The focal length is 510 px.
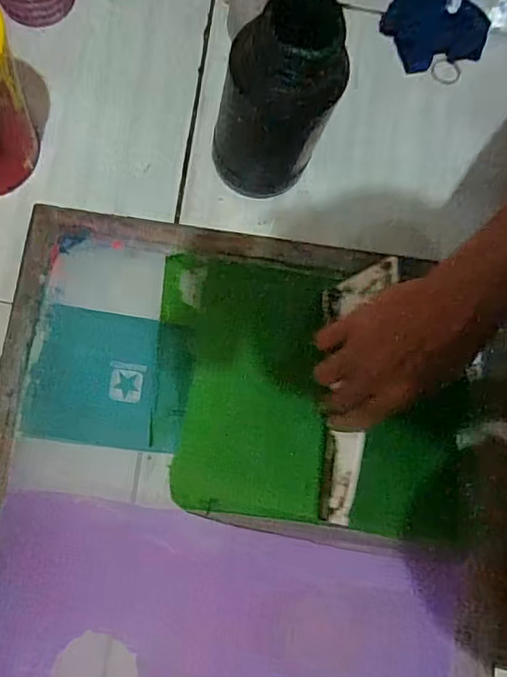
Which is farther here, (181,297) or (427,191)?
(427,191)

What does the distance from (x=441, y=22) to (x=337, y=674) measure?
66.6 centimetres

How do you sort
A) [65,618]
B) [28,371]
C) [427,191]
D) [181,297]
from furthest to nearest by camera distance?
[427,191] > [181,297] > [28,371] > [65,618]

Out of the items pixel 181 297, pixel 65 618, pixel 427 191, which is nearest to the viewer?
pixel 65 618

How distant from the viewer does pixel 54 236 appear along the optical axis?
462mm

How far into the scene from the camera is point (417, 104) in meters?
0.63

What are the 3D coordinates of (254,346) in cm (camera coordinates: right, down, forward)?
(-0.4, 1.2, 47.3)

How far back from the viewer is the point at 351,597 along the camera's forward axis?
16.63 inches

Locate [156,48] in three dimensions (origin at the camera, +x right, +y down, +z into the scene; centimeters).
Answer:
(-11.5, -31.0, 59.5)

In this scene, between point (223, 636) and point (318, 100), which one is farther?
point (318, 100)

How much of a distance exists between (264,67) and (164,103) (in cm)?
20.6

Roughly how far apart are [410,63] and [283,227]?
236mm

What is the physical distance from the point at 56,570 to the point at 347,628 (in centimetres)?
24.9

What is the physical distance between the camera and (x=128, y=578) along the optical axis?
15.44 inches

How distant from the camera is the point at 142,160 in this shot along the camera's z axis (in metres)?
0.58

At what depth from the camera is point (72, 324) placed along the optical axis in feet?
1.44

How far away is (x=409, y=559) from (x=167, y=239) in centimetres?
35.5

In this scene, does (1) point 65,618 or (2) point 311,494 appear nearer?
(1) point 65,618

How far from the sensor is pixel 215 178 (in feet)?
1.80

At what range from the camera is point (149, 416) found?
0.44 meters

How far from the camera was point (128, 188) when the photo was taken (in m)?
0.58

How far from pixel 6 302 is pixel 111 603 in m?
0.30

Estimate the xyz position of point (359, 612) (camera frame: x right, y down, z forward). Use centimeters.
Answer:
(8.6, 23.3, 41.9)
